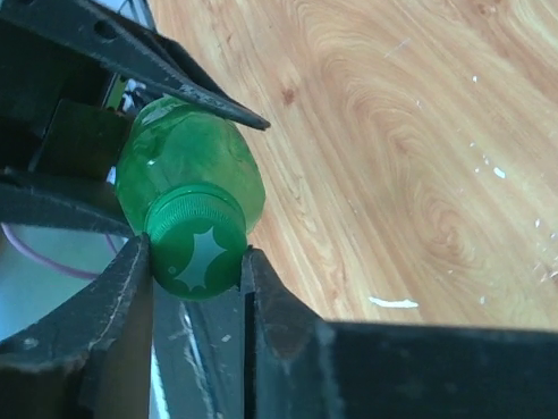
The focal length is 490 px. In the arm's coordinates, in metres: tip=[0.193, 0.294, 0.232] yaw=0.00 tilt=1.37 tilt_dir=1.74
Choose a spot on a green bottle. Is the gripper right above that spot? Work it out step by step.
Green bottle: pixel (189, 190)
Spot straight below the gripper: (200, 252)
Gap right in the picture ≈ 0.006 m, after correcting for the viewing angle (in raw pixels, the point is left of the landing spot)
Gap up in the picture ≈ 0.015 m
Picture right, in the arm's axes = (cos(yaw), sin(yaw)) = (cos(0.00), sin(0.00)) = (1.000, 0.000)
Picture up, in the arm's axes = (-sin(yaw), cos(yaw)) = (0.000, 1.000)
Move = gap right · picture right + gap up · picture up = 0.006 · (1.000, 0.000) + 0.015 · (0.000, 1.000) = (0.006, 0.015) m
Target = tip + move = (0.193, 0.294) + (0.006, 0.015) = (0.199, 0.309) m
Distance to move = √(0.006² + 0.015²) = 0.016 m
Lined up (within 0.02 m)? 0.016 < 0.02, so yes
